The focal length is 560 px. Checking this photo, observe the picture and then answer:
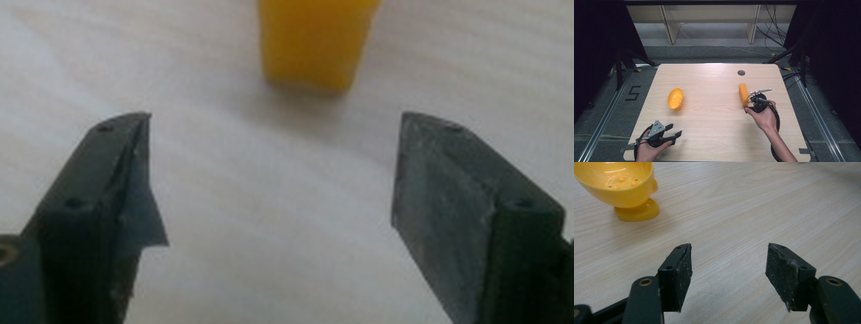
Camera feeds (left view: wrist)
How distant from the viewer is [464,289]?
0.283 feet

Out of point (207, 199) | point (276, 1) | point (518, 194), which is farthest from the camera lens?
point (207, 199)

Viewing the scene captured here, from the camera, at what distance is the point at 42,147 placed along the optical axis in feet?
0.582

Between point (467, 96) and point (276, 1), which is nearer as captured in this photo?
point (276, 1)

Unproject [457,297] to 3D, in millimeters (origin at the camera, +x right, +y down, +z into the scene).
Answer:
(25, 20, 89)

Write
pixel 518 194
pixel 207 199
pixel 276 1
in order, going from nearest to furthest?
1. pixel 518 194
2. pixel 276 1
3. pixel 207 199

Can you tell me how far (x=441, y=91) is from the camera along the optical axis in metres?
0.189

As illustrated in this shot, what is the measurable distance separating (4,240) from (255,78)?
12.7 centimetres

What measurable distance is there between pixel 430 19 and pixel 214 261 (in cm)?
10.9

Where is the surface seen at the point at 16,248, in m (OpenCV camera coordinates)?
(-0.033, 0.011, 0.066)

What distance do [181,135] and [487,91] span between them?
101 millimetres

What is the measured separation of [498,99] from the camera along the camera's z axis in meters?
0.189

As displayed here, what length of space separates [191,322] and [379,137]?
8.2cm

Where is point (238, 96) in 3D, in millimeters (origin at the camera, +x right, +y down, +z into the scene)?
(-17, -22, 185)

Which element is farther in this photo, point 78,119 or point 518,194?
point 78,119

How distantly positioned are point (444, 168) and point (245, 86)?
0.344 ft

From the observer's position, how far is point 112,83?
18.3cm

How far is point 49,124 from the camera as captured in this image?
0.179 meters

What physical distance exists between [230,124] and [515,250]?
118 millimetres

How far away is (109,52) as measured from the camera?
7.30 inches

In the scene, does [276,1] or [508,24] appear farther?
[508,24]

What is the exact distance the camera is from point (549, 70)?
0.192 m

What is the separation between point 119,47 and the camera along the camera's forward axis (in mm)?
186
